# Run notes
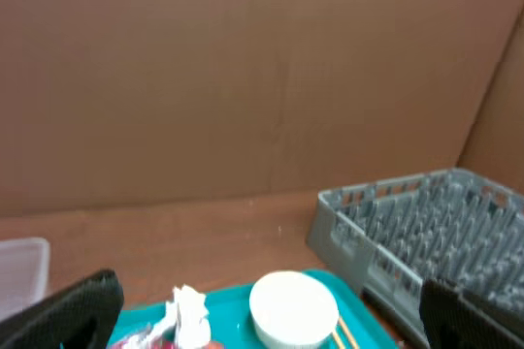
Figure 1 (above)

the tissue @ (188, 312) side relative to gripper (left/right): Left
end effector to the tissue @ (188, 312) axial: 20.1 centimeters
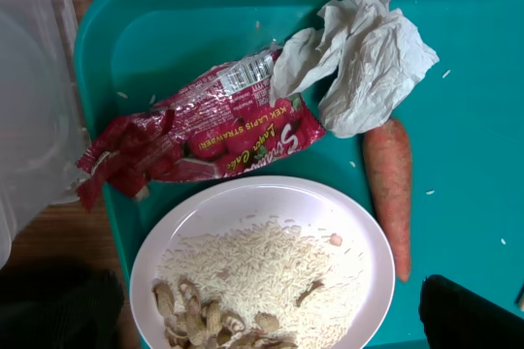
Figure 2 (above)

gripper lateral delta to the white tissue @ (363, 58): 4.3 centimeters right
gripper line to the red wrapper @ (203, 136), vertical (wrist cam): 1.2 centimeters up
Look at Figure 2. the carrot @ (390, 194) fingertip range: 13.4 centimeters
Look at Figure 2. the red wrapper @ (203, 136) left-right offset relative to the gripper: 3.9 centimeters left
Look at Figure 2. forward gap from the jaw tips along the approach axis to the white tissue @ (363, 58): 8.2 centimeters
